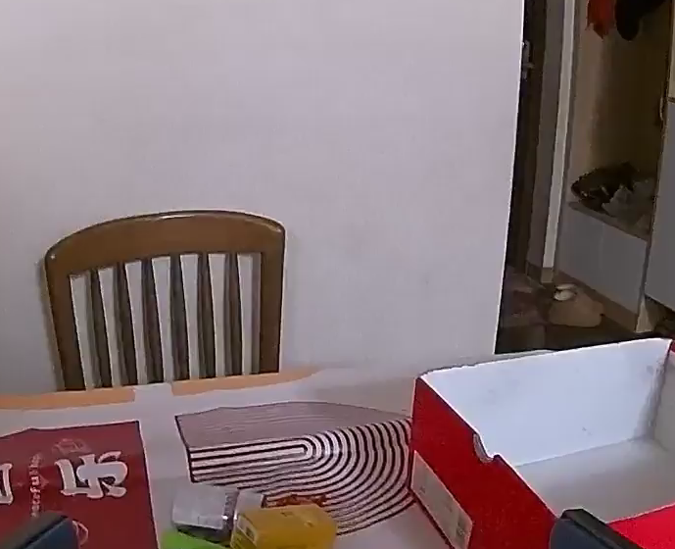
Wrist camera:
Query: I'm checking: the surface at 639,92 further than 20 feet from the camera? Return a boolean.
Result: False
Query: If I'm looking through this camera, how far away is the surface at 255,46?
Result: Around 4.3 feet.
Query: Determine whether the surface at 555,61 is positioned farther from the camera than the surface at 108,519. Return a boolean.
Result: True
